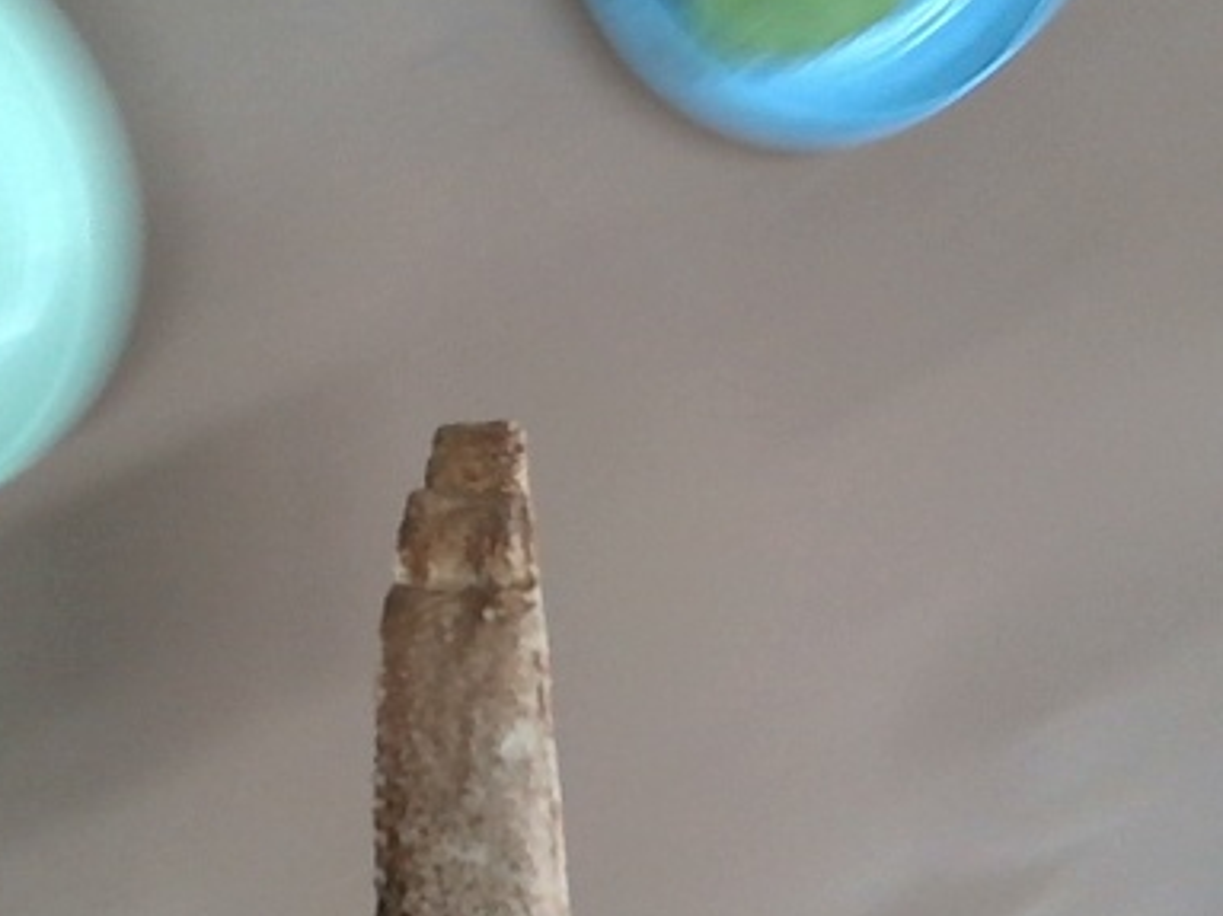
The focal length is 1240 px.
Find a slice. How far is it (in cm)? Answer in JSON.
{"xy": [474, 764], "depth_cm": 12.2}
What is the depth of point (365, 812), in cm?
51.2
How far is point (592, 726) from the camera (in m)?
0.53
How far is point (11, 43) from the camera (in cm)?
34.6
